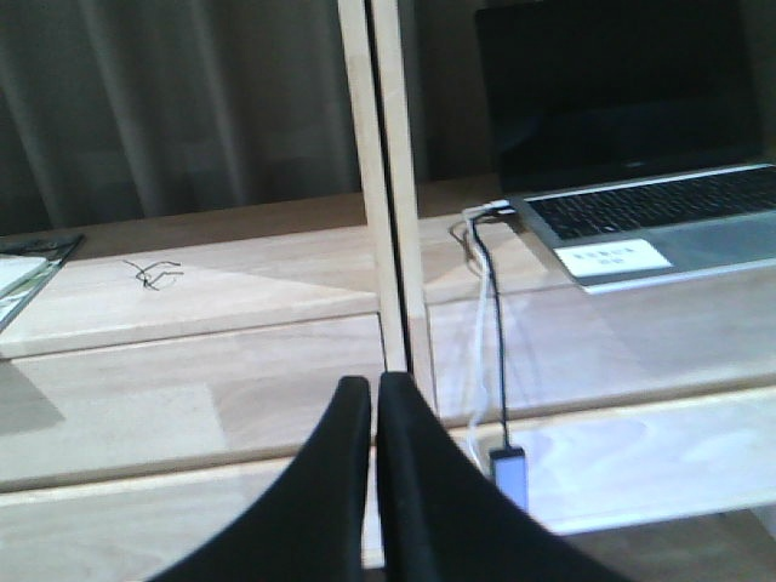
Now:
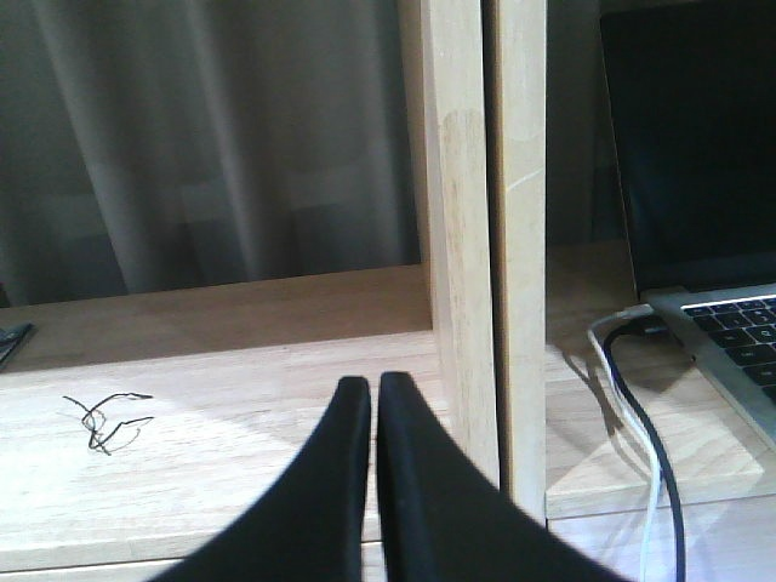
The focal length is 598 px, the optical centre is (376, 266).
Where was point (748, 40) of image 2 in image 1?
[574, 25]
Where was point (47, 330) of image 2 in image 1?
[95, 238]
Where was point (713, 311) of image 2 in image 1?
[544, 201]
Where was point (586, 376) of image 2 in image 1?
[460, 239]
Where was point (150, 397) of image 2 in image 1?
[179, 264]
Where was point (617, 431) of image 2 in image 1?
[470, 260]
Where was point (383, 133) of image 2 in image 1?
[336, 98]
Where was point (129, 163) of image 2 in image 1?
[147, 122]
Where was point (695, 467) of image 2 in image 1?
[510, 271]
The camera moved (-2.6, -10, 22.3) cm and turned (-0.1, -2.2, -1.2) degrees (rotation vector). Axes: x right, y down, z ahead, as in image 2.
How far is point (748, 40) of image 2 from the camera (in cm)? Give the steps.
In image 1: (574, 25)
Lens distortion: small
Corrected for the turn = (574, 25) rotated by (0.1, 2.2, 1.2) degrees = (605, 25)
Disparity in x = 605 - 748 = -143 px
Pixels from centre = 605 - 376 = 229 px
Depth = (focal length * move right - pixels from centre * move ahead) / disparity = (598 * (-2.6) - 229 * 22.3) / (-143) = (-1554.8 - 5106.7) / (-143) = -6661.5 / (-143) = 46.6 cm
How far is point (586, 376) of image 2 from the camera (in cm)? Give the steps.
In image 1: (460, 239)
Lens distortion: small
Corrected for the turn = (460, 239) rotated by (0.1, 2.2, 1.2) degrees = (484, 240)
Disparity in y = 240 - 376 = -136 px
Pixels from centre = 240 - 266 = -26 px
Depth = (focal length * move down - pixels from centre * move ahead) / disparity = (598 * (-10) - (-26) * 22.3) / (-136) = (-5980 - (-579.8)) / (-136) = -5400.2 / (-136) = 39.7 cm
